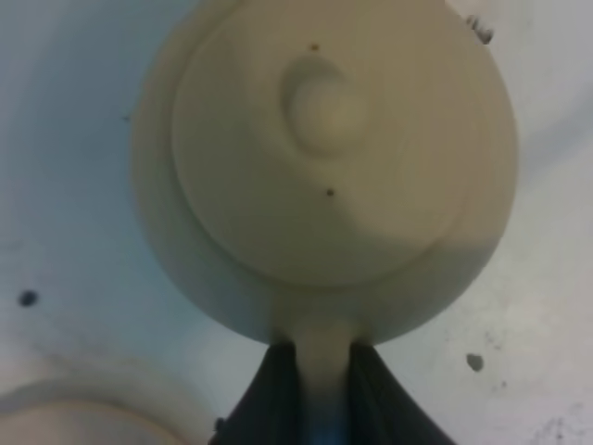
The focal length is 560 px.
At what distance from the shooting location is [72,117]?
0.181 meters

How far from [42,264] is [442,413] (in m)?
0.144

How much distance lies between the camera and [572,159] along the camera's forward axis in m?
0.173

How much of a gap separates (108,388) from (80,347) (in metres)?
0.018

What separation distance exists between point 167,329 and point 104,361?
0.026 metres

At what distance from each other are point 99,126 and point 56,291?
0.059m

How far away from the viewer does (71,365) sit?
19.9 centimetres

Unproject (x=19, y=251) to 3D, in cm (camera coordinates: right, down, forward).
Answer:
(-9.5, 0.9, 19.2)

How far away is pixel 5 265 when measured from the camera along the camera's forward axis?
19.2 cm

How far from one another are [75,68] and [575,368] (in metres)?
0.189

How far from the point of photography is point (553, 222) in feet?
0.586

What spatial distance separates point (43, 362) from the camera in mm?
199

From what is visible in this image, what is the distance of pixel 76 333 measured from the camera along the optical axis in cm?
19.6

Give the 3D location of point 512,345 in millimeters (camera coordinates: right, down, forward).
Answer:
(70, 40, 187)

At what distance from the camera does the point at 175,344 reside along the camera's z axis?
0.640ft

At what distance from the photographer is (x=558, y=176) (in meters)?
0.175

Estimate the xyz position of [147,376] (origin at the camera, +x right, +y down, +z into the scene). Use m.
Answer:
(-0.054, 0.053, 0.198)

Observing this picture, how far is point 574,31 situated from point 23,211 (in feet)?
0.596
